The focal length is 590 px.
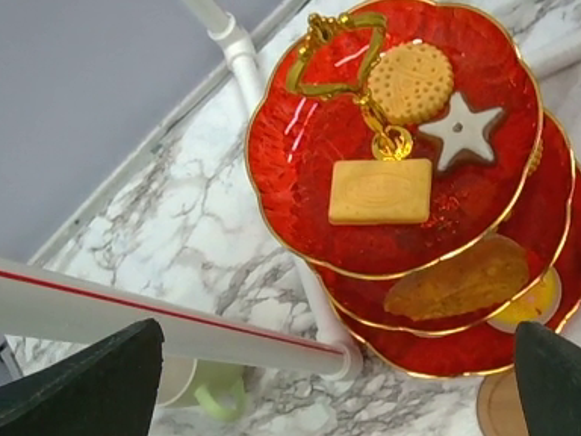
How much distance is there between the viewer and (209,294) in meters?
0.624

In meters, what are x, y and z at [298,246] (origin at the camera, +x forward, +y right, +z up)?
(0.319, 0.005, -0.015)

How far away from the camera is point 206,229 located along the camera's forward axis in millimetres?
649

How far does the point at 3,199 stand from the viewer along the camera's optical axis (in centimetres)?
68.2

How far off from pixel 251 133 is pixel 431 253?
0.129m

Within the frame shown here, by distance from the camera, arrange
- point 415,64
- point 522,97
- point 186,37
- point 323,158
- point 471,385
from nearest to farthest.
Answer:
1. point 522,97
2. point 415,64
3. point 323,158
4. point 471,385
5. point 186,37

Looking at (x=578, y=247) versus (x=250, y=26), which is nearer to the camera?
(x=578, y=247)

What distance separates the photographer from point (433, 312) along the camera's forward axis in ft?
1.238

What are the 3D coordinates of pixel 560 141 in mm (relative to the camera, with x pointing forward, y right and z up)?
(375, 177, 51)

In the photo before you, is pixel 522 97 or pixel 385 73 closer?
pixel 522 97

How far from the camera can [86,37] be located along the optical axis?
1.973 feet

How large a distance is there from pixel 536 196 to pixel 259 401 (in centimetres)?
32.7

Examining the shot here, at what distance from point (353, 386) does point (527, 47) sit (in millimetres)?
357

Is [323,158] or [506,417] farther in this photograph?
[506,417]

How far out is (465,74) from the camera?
1.049ft

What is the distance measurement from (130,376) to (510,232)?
317 mm

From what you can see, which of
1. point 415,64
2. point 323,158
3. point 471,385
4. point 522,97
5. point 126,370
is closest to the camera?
point 126,370

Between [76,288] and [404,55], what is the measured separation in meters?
0.211

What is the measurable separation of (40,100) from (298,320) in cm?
33.3

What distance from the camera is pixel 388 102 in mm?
331

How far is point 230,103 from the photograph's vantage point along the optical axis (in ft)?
2.247

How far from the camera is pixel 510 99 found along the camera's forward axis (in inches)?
11.79

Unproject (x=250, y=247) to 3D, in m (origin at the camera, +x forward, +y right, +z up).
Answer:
(0.619, -0.040, -0.031)
